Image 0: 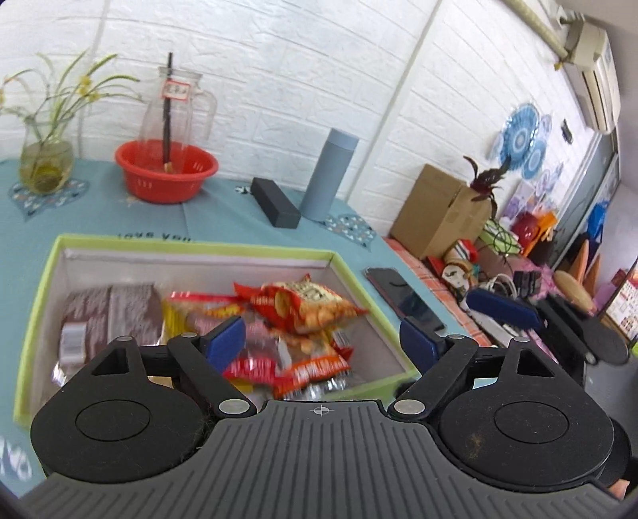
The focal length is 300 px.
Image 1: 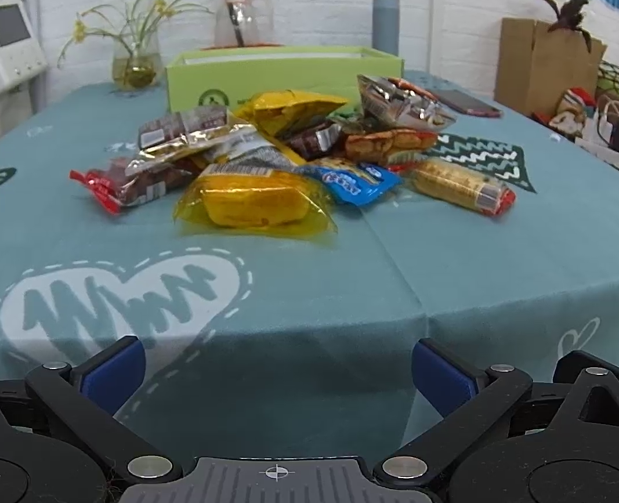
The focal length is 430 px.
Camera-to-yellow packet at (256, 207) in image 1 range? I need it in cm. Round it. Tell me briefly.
I'd say 30 centimetres.
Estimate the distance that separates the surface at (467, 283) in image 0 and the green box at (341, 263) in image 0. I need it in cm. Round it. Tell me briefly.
The distance is about 60 centimetres.
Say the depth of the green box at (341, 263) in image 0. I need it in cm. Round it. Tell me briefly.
Looks like 31 centimetres.
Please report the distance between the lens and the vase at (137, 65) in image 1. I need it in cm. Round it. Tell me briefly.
Its depth is about 77 centimetres.
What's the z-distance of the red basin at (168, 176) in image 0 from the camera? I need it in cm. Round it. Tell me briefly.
The depth is 38 centimetres.
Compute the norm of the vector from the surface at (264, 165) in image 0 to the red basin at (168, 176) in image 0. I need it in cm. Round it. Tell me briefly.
Estimated: 28 centimetres.
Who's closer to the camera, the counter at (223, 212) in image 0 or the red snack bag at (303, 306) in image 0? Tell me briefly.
The closer one is the red snack bag.
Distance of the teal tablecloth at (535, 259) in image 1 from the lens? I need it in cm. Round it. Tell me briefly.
28 centimetres, roughly.
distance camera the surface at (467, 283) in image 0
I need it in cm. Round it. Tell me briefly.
76 centimetres.
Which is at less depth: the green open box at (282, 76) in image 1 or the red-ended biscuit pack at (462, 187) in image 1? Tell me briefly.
Looks like the red-ended biscuit pack.
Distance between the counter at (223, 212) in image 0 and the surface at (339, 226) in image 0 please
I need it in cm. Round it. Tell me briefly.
Around 25 centimetres, point to point.
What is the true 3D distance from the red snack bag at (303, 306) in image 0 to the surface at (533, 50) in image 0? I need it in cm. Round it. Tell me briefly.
I get 121 centimetres.
